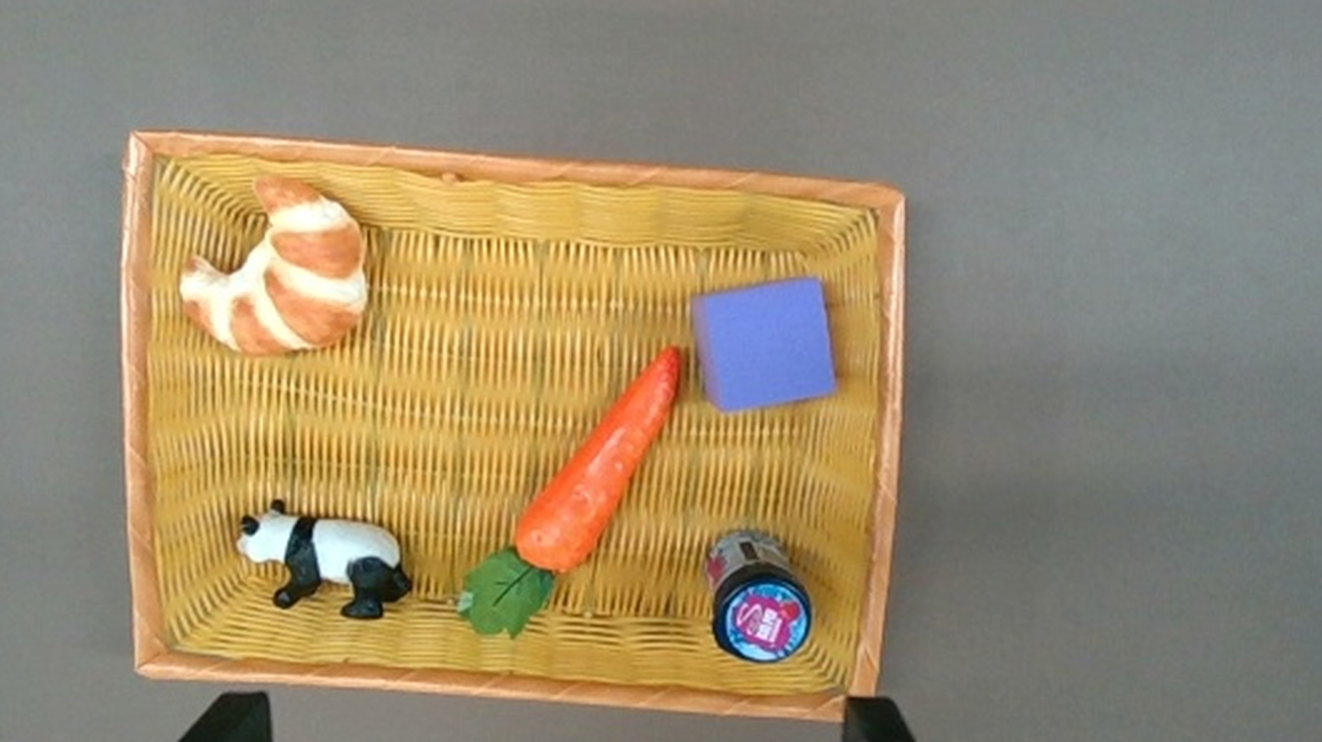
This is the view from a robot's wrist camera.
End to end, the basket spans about 15.6 in.
